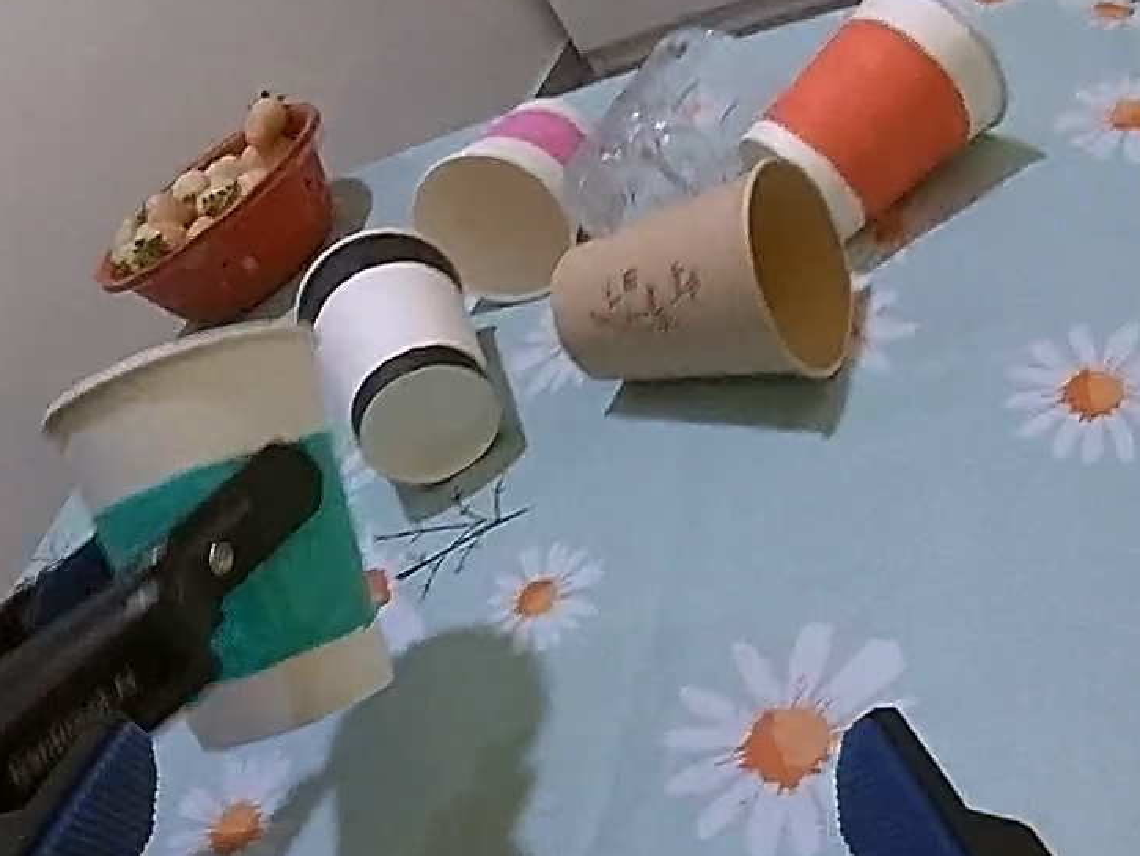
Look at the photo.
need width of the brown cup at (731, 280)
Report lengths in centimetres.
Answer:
Probably around 5.8 centimetres.
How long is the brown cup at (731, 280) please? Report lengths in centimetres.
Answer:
Roughly 10.2 centimetres.
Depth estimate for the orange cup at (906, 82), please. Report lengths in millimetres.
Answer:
Roughly 298 millimetres.
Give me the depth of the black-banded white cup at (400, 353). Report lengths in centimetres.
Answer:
Its depth is about 34.8 centimetres.
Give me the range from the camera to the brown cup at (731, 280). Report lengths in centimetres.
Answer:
Estimated at 27.1 centimetres.
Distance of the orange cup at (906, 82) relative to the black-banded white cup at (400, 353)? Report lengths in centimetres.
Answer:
It's about 20.9 centimetres.
